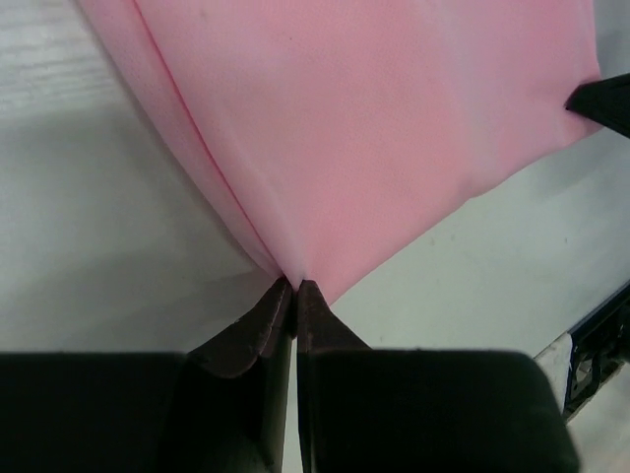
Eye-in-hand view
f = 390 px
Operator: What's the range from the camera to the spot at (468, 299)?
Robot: 9.5in
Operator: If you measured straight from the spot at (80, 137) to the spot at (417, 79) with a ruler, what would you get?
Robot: 5.2in
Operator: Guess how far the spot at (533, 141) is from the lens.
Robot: 8.4in
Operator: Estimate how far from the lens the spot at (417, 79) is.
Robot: 6.5in
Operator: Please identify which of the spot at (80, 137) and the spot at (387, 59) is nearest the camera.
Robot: The spot at (80, 137)
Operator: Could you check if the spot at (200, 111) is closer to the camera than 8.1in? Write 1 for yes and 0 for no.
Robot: 1
